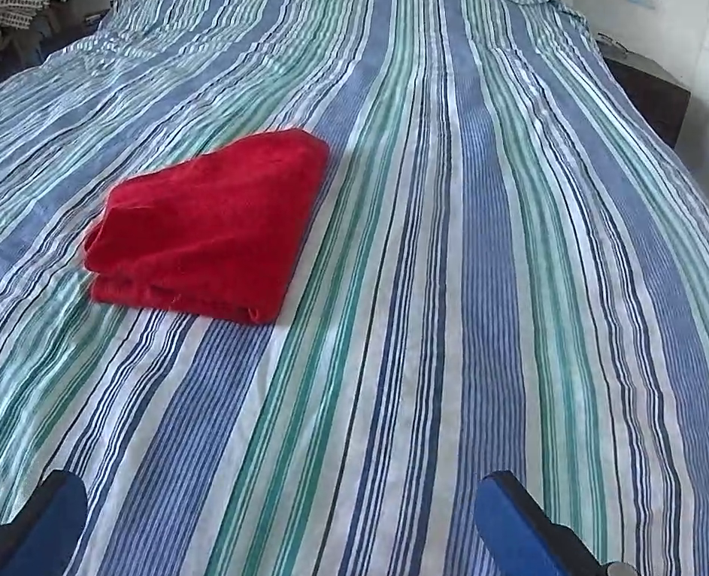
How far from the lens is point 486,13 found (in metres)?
1.165

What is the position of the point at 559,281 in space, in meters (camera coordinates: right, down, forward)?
(0.200, -0.011, 0.420)

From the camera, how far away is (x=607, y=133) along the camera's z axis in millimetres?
686

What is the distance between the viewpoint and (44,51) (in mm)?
1632

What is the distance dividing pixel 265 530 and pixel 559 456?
21.0 cm

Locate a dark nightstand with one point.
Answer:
[649, 96]

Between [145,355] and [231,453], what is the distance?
0.118 m

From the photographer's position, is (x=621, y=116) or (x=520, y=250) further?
(x=621, y=116)

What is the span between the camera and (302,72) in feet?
2.847

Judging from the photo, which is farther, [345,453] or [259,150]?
[259,150]

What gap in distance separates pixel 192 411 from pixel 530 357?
0.872 ft

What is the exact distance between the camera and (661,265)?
0.432 metres

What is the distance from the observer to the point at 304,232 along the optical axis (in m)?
0.445

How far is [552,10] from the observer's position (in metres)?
1.249

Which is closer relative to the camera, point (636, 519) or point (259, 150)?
point (636, 519)

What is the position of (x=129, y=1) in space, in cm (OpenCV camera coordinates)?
(-82.2, -119.1, 143.8)

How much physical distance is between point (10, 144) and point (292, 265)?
2.218 ft

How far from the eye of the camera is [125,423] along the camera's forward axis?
29.0cm
